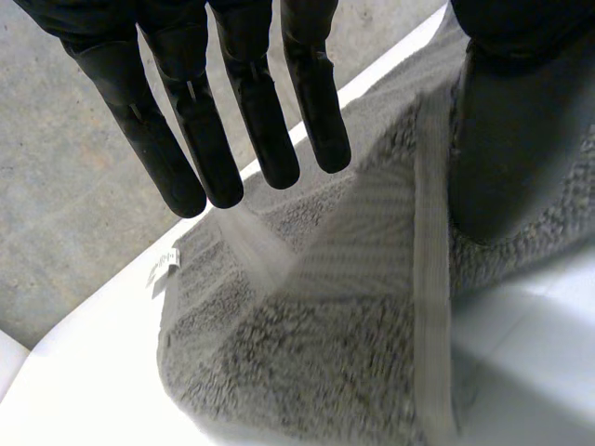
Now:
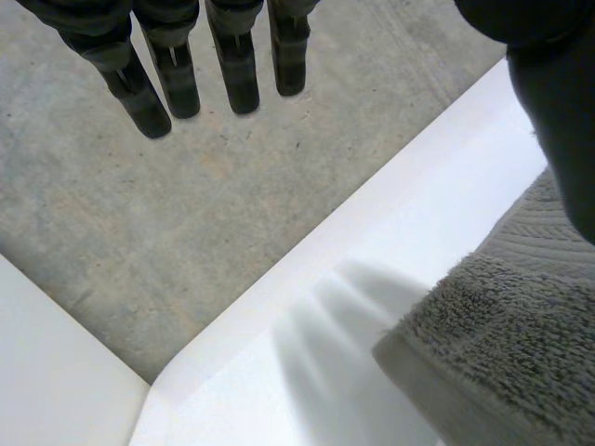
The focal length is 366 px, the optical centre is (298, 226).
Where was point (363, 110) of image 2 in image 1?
[232, 117]
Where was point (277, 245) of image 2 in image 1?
[154, 228]
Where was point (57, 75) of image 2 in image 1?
out of view
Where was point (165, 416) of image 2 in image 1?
[40, 369]
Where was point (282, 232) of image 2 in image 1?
[158, 217]
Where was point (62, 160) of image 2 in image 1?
out of view
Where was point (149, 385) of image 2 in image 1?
[29, 350]
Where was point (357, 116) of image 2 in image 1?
[226, 122]
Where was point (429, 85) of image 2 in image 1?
[288, 101]
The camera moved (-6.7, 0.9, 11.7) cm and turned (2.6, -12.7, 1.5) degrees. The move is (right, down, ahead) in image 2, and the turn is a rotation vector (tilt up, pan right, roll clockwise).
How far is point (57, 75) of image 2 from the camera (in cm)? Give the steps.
Same point in image 1: out of view, so can't triangulate
Depth: about 42.2 cm
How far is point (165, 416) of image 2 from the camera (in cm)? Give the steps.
Same point in image 1: (40, 369)
Lens distortion: small
With the camera's turn undone = (40, 369) rotated by (-2.6, 12.7, -1.5) degrees = (147, 376)
Parallax in y = 376 - 416 = -40 px
Pixels from centre = 376 - 226 = 150 px
Depth = (focal length * move down - pixels from centre * move ahead) / parallax = (366 * 0.9 - 150 * 11.7) / (-40) = (329.4 - 1755) / (-40) = -1425.6 / (-40) = 35.6 cm
